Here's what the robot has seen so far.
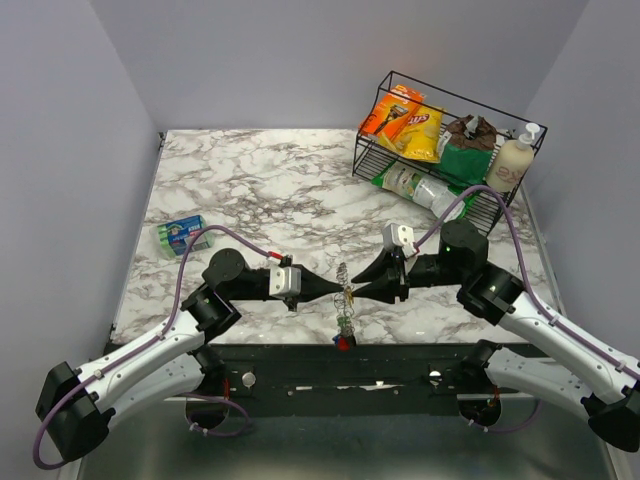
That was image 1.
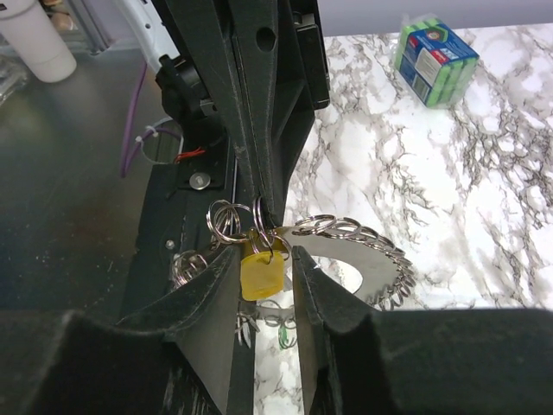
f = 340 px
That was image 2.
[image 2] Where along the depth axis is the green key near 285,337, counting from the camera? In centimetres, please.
Approx. 37.2 centimeters.

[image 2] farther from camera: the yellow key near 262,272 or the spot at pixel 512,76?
The spot at pixel 512,76.

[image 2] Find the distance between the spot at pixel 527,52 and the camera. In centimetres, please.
Approx. 59.2 centimeters.

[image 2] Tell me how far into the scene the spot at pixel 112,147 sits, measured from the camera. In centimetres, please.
Approx. 53.5 centimeters.

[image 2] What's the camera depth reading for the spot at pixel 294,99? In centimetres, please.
Approx. 17.1 centimeters.

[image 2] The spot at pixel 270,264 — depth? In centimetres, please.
Approx. 16.4 centimeters.

